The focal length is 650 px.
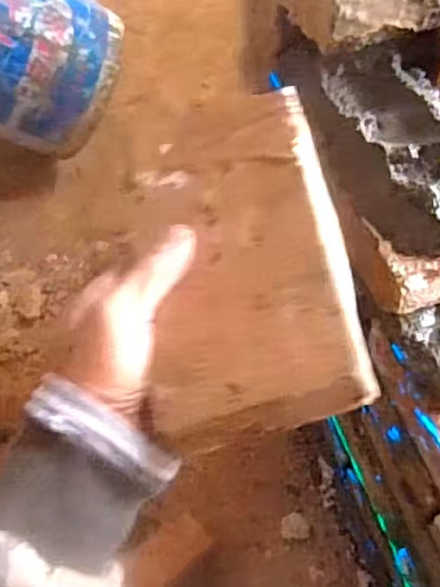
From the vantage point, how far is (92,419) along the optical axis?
31.0 cm

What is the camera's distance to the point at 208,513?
0.757 metres

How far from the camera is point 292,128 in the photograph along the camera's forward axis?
35.5 cm

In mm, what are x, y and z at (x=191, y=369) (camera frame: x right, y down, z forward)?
(-13, 37, 317)

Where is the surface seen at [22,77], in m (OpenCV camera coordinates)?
(-0.282, -0.309, 0.963)

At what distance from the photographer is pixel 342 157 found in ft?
1.639

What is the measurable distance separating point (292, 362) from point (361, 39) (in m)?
0.284

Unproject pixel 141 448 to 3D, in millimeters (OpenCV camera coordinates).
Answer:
(-38, 77, 323)

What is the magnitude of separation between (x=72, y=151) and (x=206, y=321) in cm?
81.6

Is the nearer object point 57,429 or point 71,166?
point 57,429

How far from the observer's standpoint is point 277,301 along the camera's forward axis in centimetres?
32.1

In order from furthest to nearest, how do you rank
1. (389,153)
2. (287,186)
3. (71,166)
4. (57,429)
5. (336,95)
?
(71,166)
(336,95)
(389,153)
(287,186)
(57,429)

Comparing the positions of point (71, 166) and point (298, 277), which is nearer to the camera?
point (298, 277)

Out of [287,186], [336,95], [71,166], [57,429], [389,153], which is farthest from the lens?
[71,166]

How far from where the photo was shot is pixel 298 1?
1.570ft

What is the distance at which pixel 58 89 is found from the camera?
0.988 metres

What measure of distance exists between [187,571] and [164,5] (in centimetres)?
117.6

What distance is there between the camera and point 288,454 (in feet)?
2.618

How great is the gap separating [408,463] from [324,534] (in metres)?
0.276

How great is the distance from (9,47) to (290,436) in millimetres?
658

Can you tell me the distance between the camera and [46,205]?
3.584ft

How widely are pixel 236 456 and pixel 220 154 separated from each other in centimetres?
50.6

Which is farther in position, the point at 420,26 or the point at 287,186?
the point at 420,26
